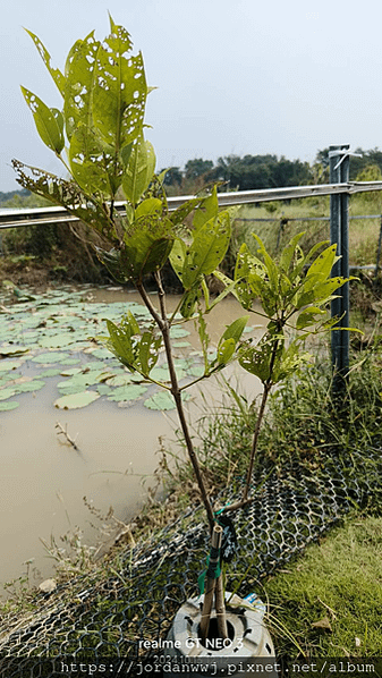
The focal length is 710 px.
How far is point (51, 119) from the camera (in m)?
0.973
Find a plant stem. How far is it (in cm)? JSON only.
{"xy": [176, 388], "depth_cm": 112.7}
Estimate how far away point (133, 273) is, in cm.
104.3
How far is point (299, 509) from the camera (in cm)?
167.2
